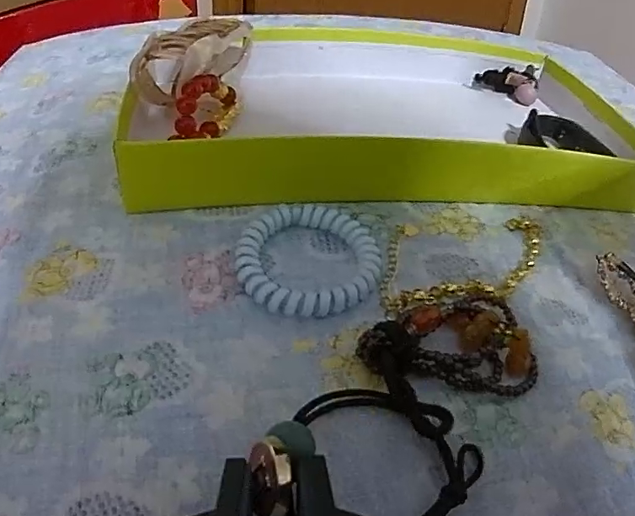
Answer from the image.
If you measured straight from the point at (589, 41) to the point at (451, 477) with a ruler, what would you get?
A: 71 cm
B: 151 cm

B

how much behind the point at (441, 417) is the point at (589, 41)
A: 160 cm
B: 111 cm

B

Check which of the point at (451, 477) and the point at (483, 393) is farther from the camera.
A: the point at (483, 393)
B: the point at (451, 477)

A

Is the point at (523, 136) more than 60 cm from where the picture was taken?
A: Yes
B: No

B

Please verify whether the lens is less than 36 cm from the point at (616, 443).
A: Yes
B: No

A

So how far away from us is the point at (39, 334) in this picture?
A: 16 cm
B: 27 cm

A

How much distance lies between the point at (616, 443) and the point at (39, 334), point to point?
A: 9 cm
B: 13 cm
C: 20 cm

C

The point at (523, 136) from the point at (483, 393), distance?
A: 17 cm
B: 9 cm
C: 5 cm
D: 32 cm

A

